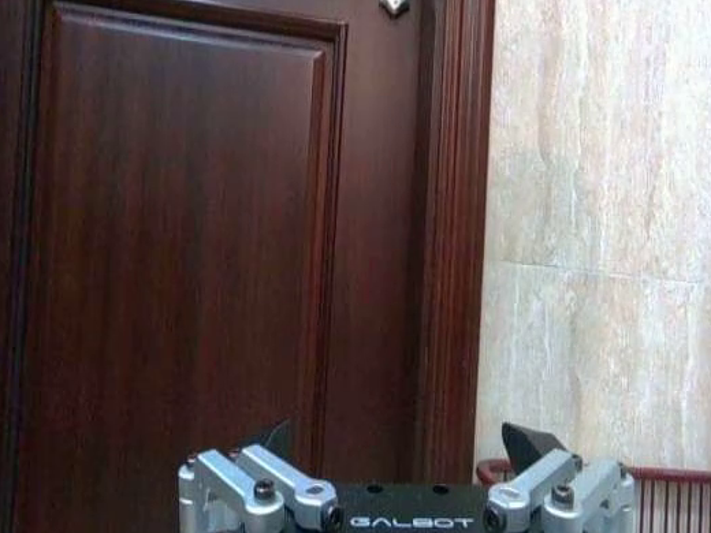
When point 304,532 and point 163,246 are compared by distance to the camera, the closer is point 304,532.
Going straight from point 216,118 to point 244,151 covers 0.05 metres.
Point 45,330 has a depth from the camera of 0.66 metres.
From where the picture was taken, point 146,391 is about 0.67 metres away.
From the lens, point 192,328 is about 0.68 metres away.
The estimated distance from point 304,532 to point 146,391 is 0.62 metres.
